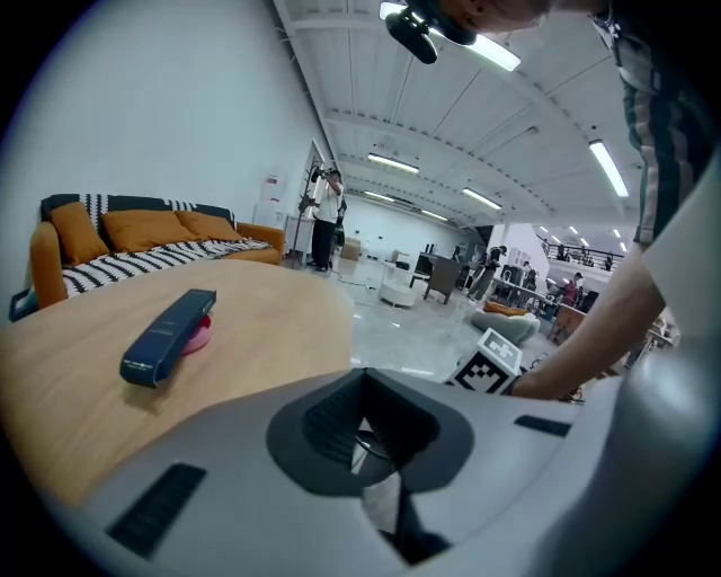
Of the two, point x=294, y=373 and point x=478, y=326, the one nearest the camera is point x=294, y=373.
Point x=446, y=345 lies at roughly 4.4 ft from the camera.
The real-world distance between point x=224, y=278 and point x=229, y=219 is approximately 5.0 ft.
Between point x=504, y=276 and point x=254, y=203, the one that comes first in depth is point x=254, y=203.
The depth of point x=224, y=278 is 1.2 ft.
